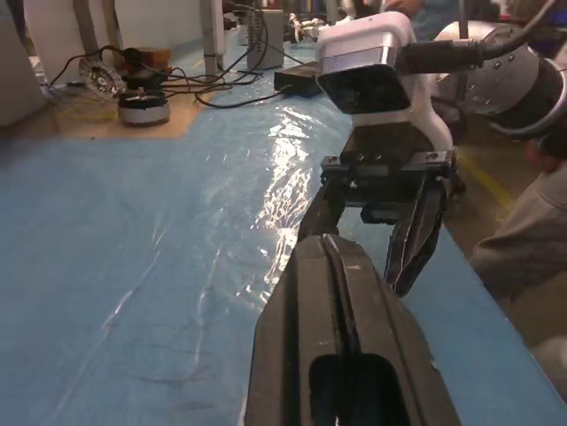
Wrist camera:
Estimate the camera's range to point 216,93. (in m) Roughly 0.77m.
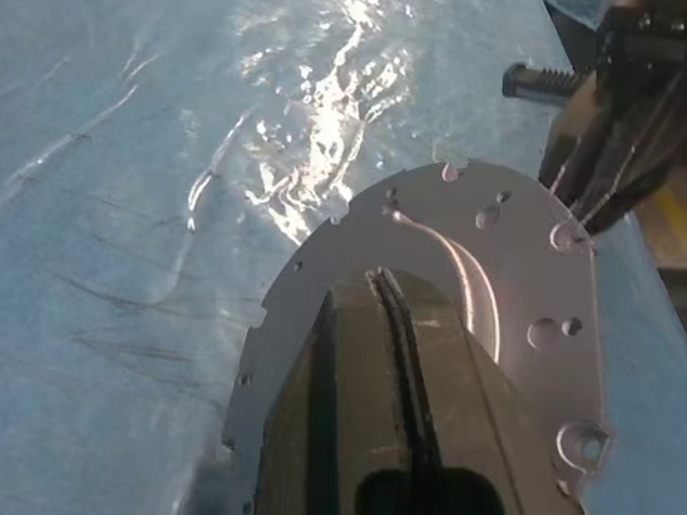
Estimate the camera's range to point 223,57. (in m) Roughly 0.33m.
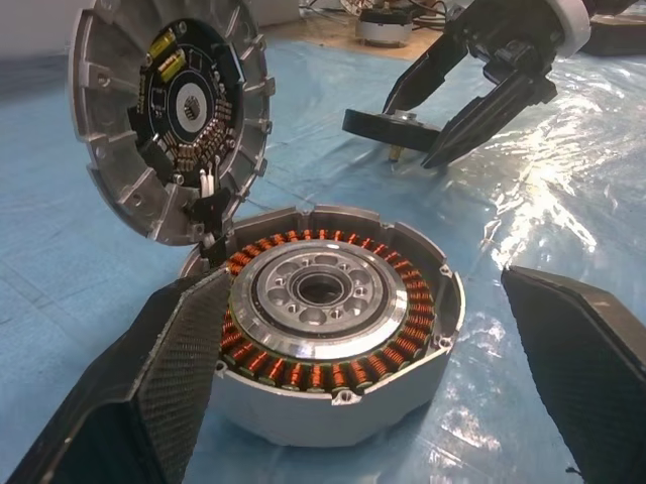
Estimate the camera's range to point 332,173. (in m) Roughly 0.26m.
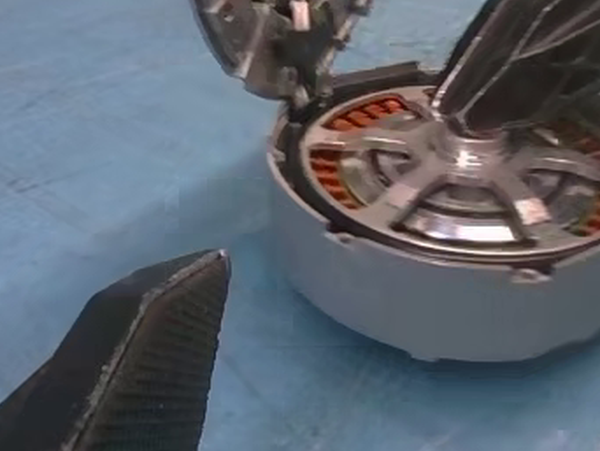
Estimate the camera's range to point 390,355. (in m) Roughly 0.15m.
